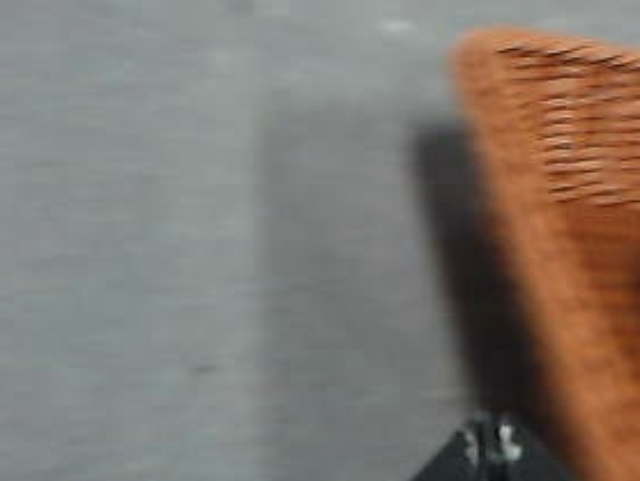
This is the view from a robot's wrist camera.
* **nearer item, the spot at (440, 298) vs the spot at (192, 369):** the spot at (192, 369)
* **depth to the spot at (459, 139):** 44 centimeters
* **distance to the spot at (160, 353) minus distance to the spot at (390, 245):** -6 centimeters
